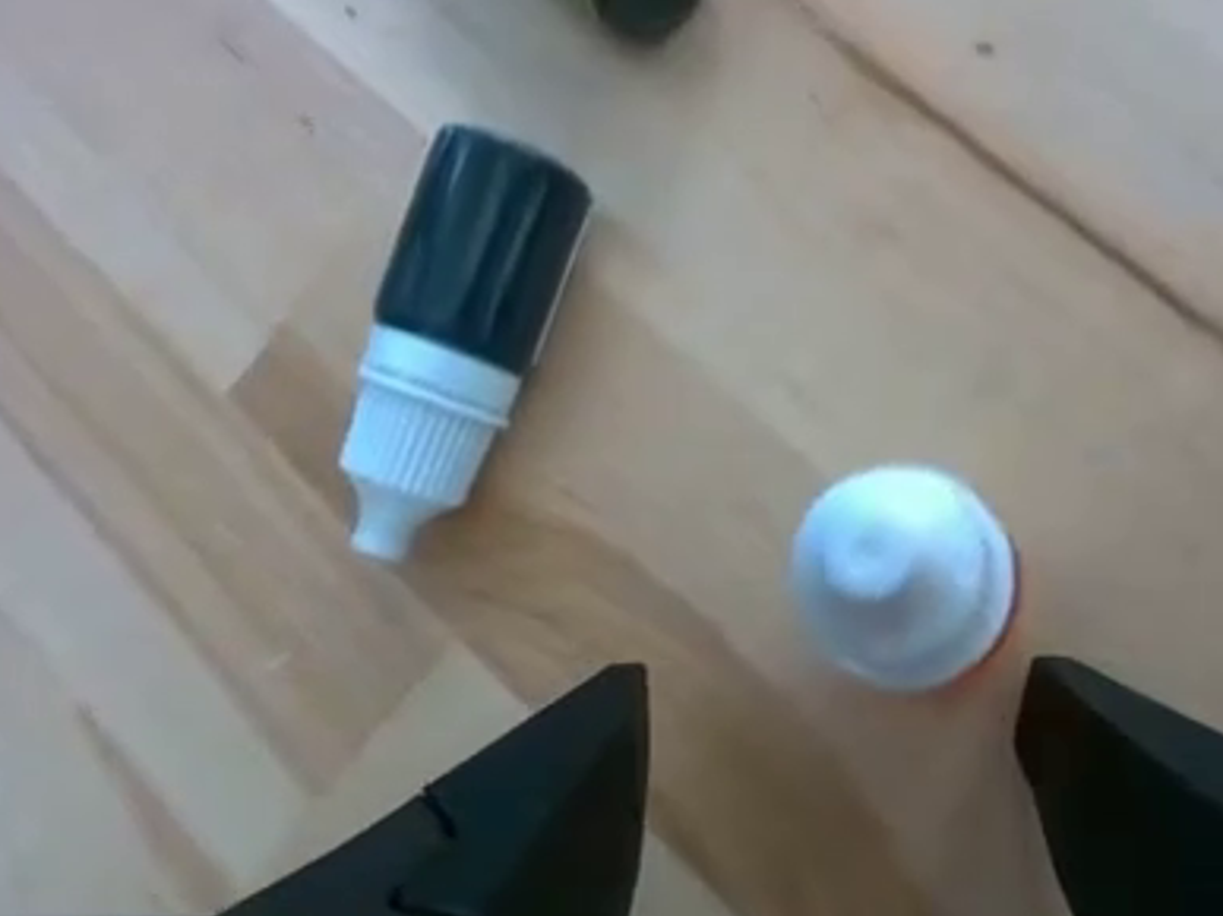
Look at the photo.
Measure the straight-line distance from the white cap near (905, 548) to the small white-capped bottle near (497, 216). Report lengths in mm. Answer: 52
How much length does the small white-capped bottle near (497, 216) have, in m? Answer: 0.045
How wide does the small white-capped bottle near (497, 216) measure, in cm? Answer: 1.6
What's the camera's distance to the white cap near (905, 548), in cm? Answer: 8.9
